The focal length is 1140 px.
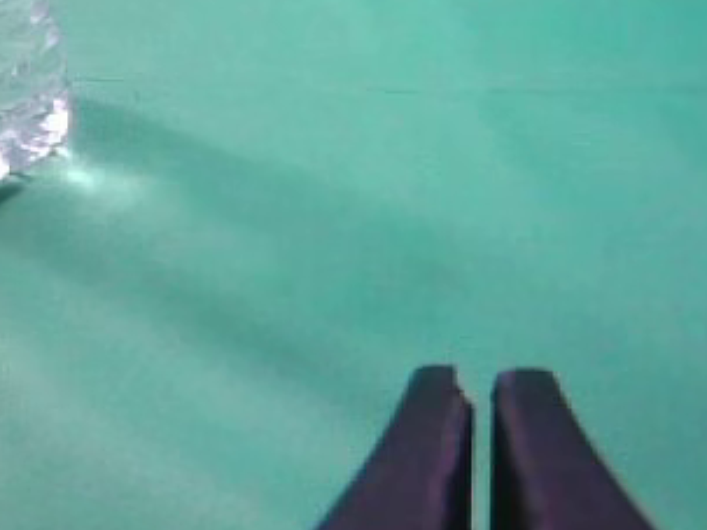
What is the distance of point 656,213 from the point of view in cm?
33.4

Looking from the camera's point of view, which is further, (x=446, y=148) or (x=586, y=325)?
(x=446, y=148)

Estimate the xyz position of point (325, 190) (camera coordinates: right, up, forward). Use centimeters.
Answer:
(-0.9, 2.3, 35.3)

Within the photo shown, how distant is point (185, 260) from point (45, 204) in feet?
0.170

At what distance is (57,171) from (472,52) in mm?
144

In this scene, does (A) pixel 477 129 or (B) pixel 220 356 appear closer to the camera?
(B) pixel 220 356

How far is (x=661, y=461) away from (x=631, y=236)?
76 millimetres

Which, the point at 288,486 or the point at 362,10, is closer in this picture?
the point at 288,486

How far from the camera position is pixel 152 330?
318 mm

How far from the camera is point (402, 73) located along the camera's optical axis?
0.393 m

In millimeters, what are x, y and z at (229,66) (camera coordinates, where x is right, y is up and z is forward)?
(-43, 69, 402)

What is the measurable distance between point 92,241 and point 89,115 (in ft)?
0.201

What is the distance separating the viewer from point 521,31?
407mm

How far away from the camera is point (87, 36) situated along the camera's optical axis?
1.384 feet

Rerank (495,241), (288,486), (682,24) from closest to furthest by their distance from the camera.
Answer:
(288,486)
(495,241)
(682,24)

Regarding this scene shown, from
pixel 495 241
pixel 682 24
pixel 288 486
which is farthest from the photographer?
pixel 682 24

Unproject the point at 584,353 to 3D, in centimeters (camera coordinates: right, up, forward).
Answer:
(6.0, -2.3, 29.9)

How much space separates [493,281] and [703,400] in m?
0.066

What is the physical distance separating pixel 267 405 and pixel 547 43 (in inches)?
7.00

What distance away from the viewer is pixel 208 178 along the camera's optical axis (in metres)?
0.360

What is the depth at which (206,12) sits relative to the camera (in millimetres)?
429

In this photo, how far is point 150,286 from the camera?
32.9cm

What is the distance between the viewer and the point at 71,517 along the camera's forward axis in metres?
0.280
